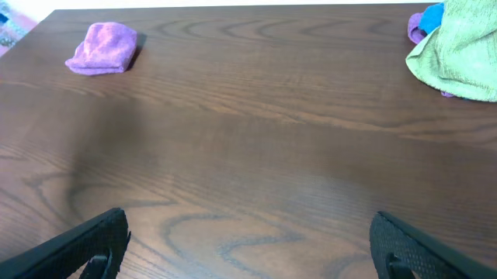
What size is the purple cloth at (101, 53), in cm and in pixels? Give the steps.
True size ≈ 14.0 cm
Edge pixels: (91, 74), (117, 23)
Size in pixels = √((117 − 91)² + (74 − 23)²) = 57 px
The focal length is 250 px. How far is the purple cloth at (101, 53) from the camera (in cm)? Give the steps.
Distance = focal length × true size ÷ size in pixels = 250 × 14.0 ÷ 57 = 61.4 cm
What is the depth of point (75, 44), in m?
0.728
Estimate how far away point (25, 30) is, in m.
1.009
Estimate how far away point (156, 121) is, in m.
0.493
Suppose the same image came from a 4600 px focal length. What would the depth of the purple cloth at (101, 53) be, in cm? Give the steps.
Distance = focal length × true size ÷ size in pixels = 4600 × 14.0 ÷ 57 = 1129.8 cm
